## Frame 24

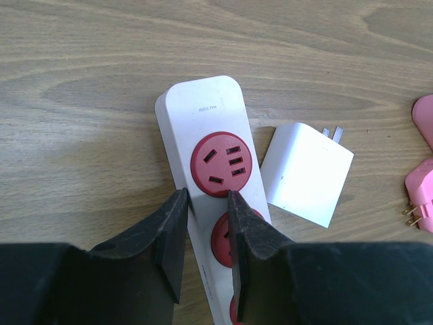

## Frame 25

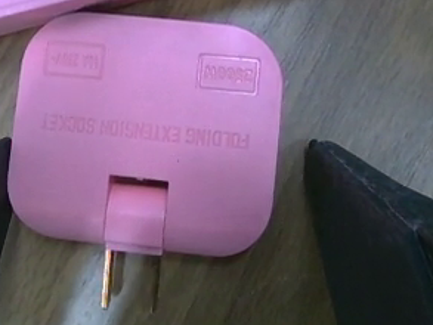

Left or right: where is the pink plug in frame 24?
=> right
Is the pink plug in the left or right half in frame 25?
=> left
